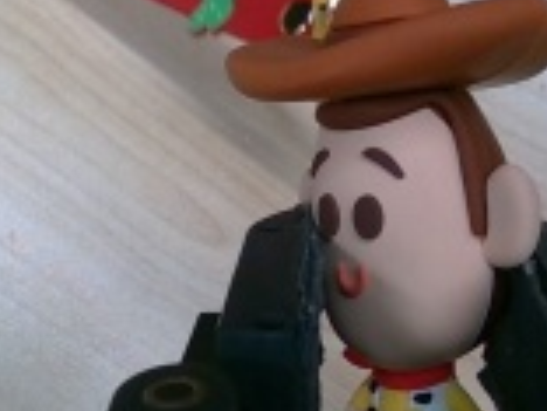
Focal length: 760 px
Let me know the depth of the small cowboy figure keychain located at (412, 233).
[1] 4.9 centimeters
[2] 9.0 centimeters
2
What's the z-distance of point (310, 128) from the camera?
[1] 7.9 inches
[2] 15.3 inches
1
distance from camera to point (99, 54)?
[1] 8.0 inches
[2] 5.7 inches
1
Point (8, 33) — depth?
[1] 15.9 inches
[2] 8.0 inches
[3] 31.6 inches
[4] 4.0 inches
2
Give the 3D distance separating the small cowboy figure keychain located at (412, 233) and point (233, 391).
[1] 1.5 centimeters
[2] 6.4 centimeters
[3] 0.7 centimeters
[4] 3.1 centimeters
4
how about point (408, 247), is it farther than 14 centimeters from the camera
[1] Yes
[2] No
2
